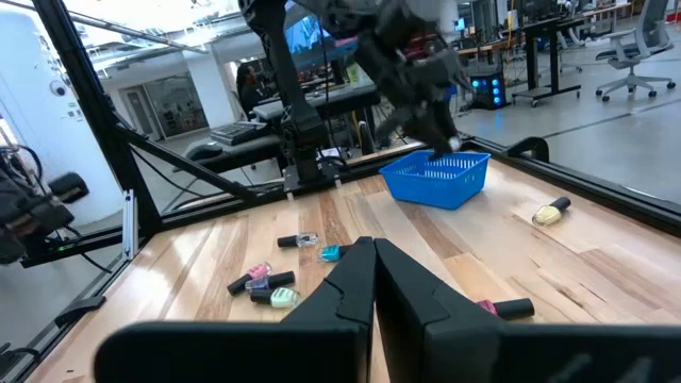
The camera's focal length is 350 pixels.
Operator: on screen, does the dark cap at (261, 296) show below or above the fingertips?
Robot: Below
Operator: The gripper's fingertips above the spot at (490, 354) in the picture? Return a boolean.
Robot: True
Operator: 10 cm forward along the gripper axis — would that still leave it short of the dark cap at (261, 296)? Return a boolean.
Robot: True
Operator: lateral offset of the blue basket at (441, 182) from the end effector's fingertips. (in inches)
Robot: Right by 5.2 in
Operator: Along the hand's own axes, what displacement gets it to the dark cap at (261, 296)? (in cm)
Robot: Left by 10.8 cm; down by 20.6 cm; forward by 24.6 cm
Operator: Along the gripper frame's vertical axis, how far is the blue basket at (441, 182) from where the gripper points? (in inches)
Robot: Down by 4.2 in
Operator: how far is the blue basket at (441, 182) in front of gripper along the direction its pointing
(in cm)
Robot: Around 37.9 cm
